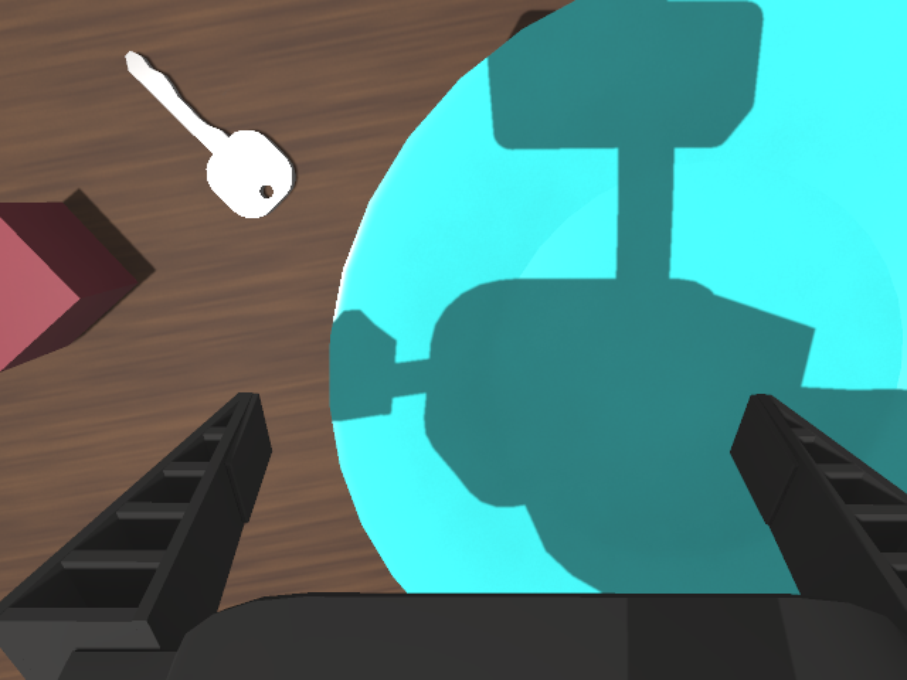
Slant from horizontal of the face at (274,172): 0 deg
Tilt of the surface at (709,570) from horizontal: 20 deg
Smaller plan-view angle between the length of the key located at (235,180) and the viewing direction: 40 deg
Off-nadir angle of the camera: 13 deg
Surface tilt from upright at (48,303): 90 deg
